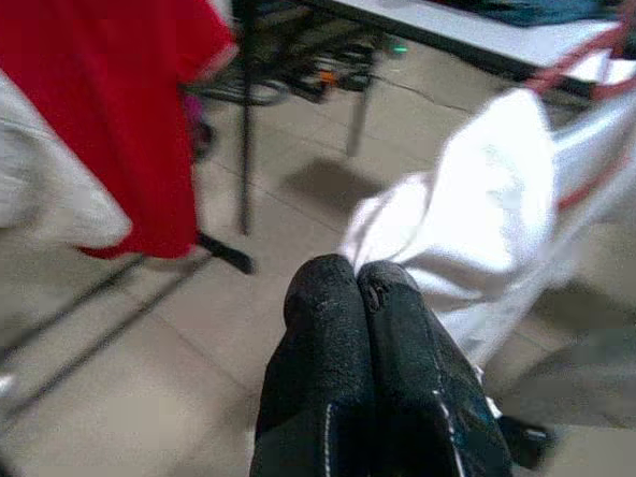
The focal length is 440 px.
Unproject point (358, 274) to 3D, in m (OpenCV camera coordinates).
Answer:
(0.009, 0.008, 0.095)

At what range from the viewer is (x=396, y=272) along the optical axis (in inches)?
3.50

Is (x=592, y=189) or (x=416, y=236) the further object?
(x=592, y=189)

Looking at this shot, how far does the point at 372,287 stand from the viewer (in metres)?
0.082

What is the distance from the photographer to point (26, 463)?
80.0 cm

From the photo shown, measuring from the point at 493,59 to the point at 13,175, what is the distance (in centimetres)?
69.3

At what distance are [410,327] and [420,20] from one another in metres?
0.718

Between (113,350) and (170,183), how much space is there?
1.290 feet

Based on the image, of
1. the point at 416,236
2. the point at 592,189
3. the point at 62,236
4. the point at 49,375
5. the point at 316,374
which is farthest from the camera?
the point at 49,375

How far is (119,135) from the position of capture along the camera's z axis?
0.785m

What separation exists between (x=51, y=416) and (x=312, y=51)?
93.3 cm

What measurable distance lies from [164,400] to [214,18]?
2.404 ft

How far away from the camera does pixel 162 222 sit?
928 millimetres

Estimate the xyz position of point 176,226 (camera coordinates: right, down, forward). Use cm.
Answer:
(-31.1, -2.6, 95.1)

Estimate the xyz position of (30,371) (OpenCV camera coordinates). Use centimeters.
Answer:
(-60.0, 27.7, 89.2)

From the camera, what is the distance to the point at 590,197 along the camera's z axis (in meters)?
0.294

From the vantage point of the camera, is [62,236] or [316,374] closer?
[316,374]

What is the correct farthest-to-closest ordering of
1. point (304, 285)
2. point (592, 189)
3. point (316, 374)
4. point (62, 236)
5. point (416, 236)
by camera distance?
point (62, 236) > point (592, 189) > point (416, 236) > point (304, 285) > point (316, 374)

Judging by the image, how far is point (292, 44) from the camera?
93.7 centimetres

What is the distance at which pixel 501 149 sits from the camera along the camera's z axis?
5.32 inches

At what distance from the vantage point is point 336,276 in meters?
0.082

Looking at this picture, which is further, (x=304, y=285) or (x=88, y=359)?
(x=88, y=359)

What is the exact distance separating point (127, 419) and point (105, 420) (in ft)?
0.135
